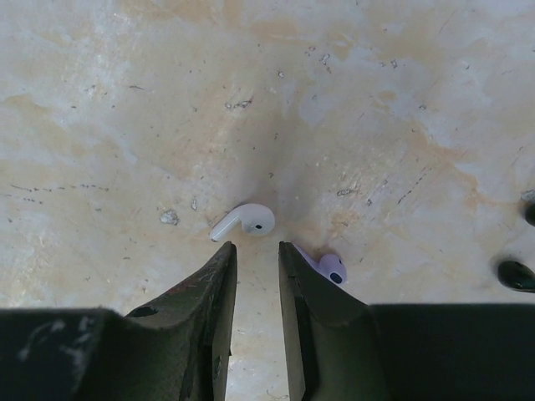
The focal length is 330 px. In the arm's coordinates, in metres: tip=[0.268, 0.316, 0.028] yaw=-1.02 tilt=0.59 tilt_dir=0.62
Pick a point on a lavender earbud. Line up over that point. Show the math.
Lavender earbud: at (330, 267)
Spot straight below the gripper: (260, 237)
Offset right in the image ≈ 0.034 m
Offset up in the image ≈ -0.012 m
Image right, in the arm's axes = (cos(yaw), sin(yaw)) = (cos(-1.02), sin(-1.02)) = (0.523, -0.852)
Image up, in the arm's axes = (-sin(yaw), cos(yaw)) = (0.852, 0.523)
Move = offset right · image right + offset up · image up = 0.034 · (0.523, -0.852) + (-0.012) · (0.852, 0.523) = (0.008, -0.035) m
New position = tip + move = (0.268, 0.316) + (0.008, -0.035) = (0.276, 0.281) m
Distance to move = √(0.008² + (-0.035)²) = 0.036 m
Lined up already (within 0.02 m)? 0.036 ≥ 0.02, so no
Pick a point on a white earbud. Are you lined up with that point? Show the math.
White earbud: at (247, 221)
Spot straight below the gripper: (260, 237)
Offset right in the image ≈ -0.006 m
Offset up in the image ≈ 0.009 m
Image right, in the arm's axes = (cos(yaw), sin(yaw)) = (cos(-1.02), sin(-1.02)) = (0.523, -0.852)
Image up, in the arm's axes = (-sin(yaw), cos(yaw)) = (0.852, 0.523)
Move = offset right · image right + offset up · image up = -0.006 · (0.523, -0.852) + 0.009 · (0.852, 0.523) = (0.005, 0.010) m
New position = tip + move = (0.268, 0.316) + (0.005, 0.010) = (0.273, 0.326) m
Distance to move = √(0.005² + 0.010²) = 0.011 m
Lined up (within 0.02 m)? 0.011 < 0.02, so yes
